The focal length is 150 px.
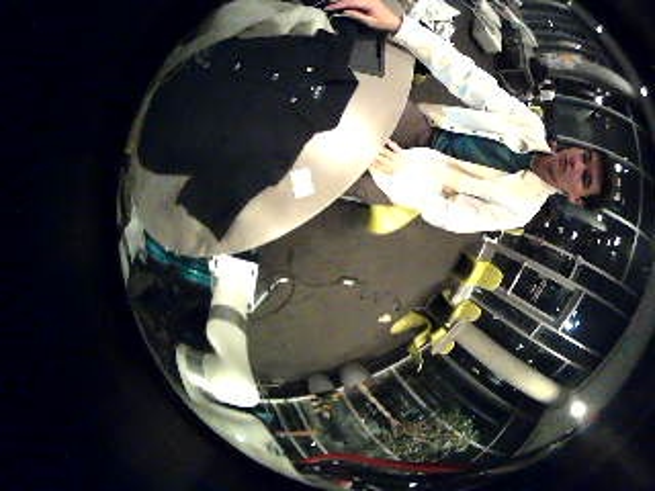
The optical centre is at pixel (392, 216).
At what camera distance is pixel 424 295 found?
91.01 inches

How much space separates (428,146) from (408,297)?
6.731 ft

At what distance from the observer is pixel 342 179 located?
0.319m

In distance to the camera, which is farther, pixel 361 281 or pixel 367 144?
pixel 361 281

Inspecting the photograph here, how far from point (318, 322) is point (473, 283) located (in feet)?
8.047

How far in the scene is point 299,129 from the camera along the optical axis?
0.231 metres

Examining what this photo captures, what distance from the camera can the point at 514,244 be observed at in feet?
9.989

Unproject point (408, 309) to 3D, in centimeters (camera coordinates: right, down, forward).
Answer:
(24.3, 148.6, 219.5)

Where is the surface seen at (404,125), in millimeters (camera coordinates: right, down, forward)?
(42, -339, 524)

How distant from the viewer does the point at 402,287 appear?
186.8 centimetres

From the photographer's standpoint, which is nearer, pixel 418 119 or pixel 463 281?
pixel 418 119

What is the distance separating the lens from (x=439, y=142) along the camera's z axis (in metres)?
0.592

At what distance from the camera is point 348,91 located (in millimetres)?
255

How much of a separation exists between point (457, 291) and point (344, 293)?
8.902 ft

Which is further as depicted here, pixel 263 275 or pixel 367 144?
pixel 263 275

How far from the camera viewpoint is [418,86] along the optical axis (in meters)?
1.068

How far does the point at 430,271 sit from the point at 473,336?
211.5 cm

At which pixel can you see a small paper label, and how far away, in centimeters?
(301, 181), 26.9 centimeters
